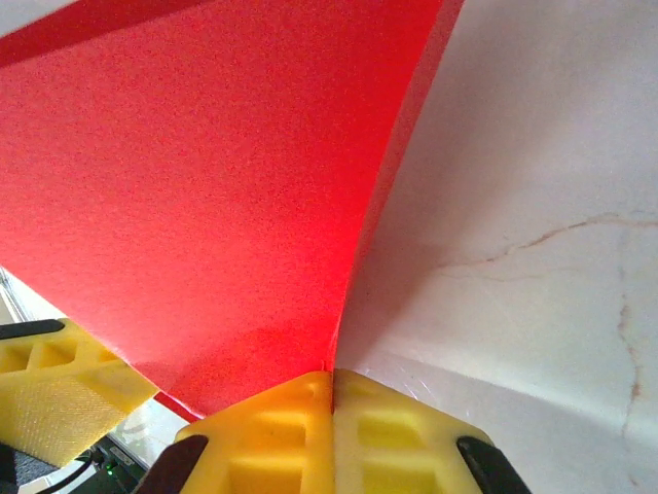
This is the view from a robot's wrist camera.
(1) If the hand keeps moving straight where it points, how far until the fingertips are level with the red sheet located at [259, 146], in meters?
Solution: 0.006 m in the pointing direction.
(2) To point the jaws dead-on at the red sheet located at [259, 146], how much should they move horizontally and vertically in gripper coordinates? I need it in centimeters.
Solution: The gripper should go 1.4 cm left and 5.5 cm up.
